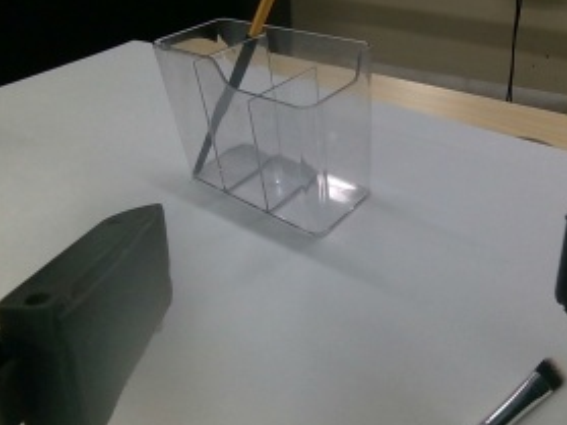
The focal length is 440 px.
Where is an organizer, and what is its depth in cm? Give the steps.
Pixel: (267, 72)
Edge pixels: (263, 33), (263, 210)
Size in the image = 210 - 33 = 177 px
True size: about 11.4 cm
Depth = focal length * true size / size in the image = 440 * 11.4 / 177 = 28.3 cm
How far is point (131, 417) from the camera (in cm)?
18.4
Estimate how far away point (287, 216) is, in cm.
27.3
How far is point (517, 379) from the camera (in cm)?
18.5
